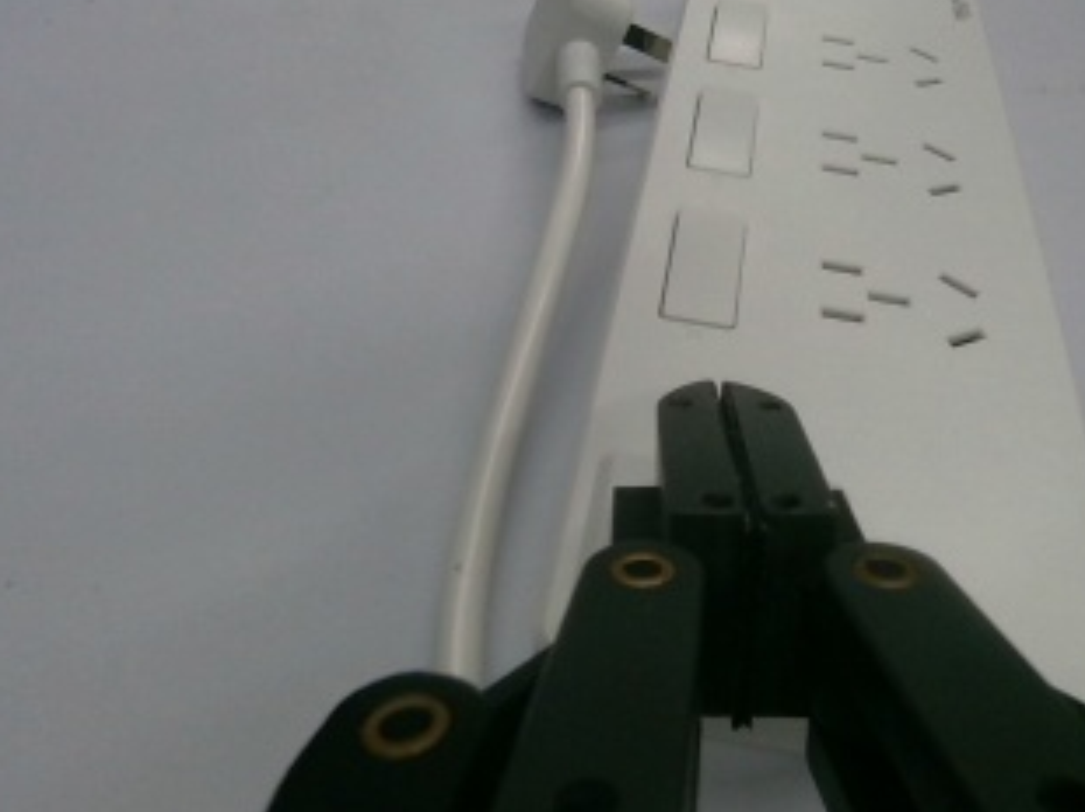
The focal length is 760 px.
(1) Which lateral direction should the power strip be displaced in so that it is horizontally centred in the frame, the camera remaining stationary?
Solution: left
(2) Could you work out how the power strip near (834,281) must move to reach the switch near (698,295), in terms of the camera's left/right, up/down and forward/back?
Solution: 0.027 m left, 0.004 m down, 0.005 m back
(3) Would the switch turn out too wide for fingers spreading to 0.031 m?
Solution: nope
